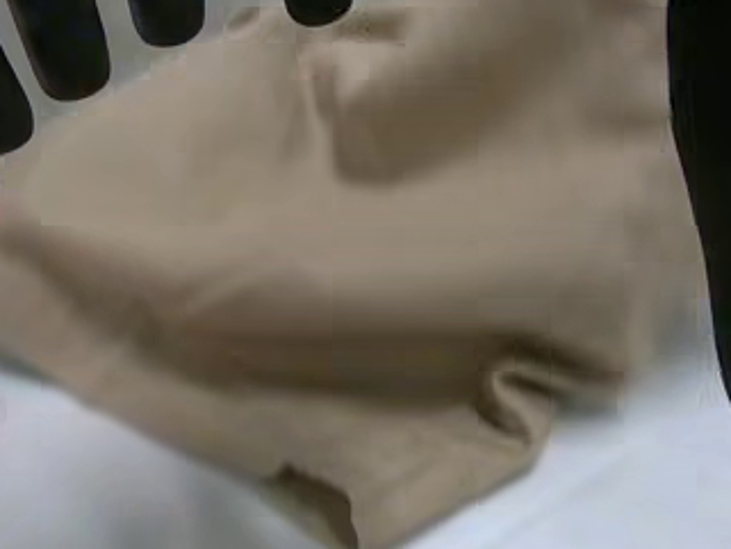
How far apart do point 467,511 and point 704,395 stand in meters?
0.076

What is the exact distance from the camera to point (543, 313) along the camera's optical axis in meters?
0.248

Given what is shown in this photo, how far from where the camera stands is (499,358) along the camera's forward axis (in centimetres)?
25.2

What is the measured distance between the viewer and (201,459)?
0.249 meters

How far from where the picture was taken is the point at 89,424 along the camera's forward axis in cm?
27.3

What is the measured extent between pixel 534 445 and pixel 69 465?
134 millimetres

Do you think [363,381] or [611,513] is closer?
[611,513]

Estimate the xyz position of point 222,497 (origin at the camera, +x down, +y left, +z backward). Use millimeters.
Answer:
(60, 38, -235)

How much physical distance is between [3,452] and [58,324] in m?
0.051

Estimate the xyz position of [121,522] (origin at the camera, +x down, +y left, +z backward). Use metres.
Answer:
(0.066, 0.065, -0.232)

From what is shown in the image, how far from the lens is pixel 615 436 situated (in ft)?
0.776

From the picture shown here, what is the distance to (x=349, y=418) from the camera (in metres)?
0.251

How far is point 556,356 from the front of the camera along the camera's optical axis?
25.1 cm

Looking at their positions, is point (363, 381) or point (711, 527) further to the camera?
point (363, 381)

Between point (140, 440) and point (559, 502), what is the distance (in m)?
0.123

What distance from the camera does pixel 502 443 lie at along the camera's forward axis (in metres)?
0.236

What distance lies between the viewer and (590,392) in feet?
0.817

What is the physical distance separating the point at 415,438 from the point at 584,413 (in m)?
0.047

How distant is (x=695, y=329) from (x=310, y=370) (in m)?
0.116

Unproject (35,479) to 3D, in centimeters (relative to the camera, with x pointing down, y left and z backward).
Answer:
(6.0, 9.6, -25.4)
